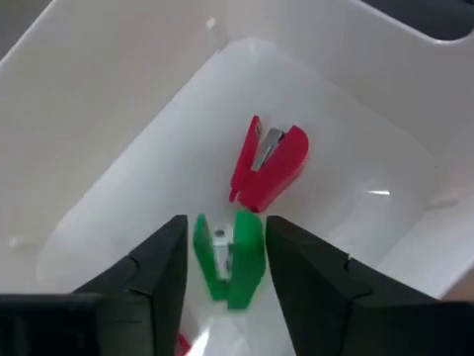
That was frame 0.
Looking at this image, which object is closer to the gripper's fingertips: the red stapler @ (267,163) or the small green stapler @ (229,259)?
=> The small green stapler.
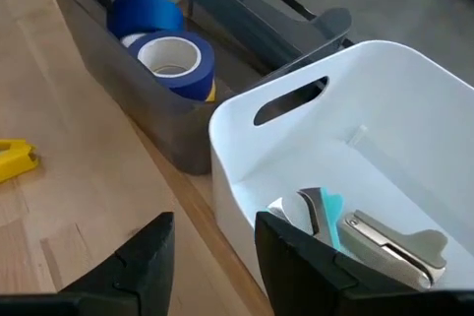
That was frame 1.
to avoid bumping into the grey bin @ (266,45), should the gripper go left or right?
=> Left.
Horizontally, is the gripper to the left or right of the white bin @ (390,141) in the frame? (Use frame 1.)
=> Left.
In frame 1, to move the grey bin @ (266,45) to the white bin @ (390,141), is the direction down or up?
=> Down.
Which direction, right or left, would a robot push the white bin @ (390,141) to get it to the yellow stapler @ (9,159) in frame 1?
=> Left.
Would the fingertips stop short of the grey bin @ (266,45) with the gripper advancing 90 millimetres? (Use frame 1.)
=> Yes.
